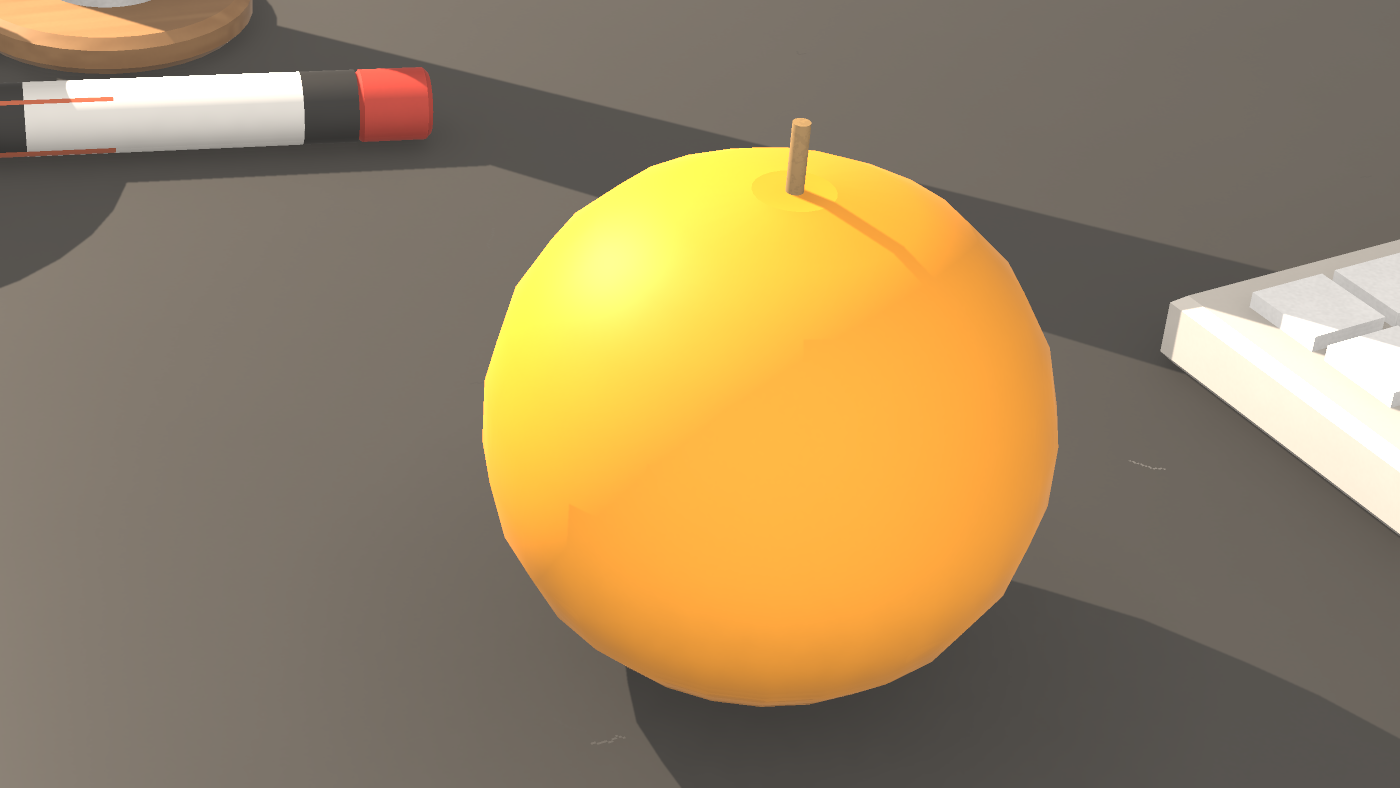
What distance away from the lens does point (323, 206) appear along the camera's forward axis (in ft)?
1.60

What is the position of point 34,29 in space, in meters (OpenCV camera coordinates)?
(-0.133, -0.073, 0.523)

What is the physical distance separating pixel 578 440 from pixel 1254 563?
0.13 meters

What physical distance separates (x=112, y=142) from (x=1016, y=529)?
0.716ft

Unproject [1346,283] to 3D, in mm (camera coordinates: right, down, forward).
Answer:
(113, -19, 459)

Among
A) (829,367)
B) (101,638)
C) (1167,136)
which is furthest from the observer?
(1167,136)

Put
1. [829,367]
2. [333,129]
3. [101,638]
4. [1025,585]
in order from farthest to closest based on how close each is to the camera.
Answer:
1. [333,129]
2. [1025,585]
3. [101,638]
4. [829,367]

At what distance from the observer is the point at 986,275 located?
350 millimetres

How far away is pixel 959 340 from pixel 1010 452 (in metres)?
0.02

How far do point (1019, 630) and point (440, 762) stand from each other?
9.2 centimetres

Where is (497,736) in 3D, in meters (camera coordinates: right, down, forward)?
(-0.028, 0.048, 0.364)

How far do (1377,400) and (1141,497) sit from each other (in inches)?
1.68

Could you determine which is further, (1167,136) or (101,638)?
(1167,136)

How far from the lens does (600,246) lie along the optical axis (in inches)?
13.65

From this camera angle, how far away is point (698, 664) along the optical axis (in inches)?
13.60

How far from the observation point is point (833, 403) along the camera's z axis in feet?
1.08

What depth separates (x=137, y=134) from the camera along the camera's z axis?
0.49 metres

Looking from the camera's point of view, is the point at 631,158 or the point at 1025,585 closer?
the point at 1025,585

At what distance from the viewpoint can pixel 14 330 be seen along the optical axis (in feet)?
1.45

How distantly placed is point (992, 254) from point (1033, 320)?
0.035ft

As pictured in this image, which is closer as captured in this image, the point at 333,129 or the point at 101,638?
the point at 101,638

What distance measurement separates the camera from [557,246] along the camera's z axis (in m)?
0.36

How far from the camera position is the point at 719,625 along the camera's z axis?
0.34m
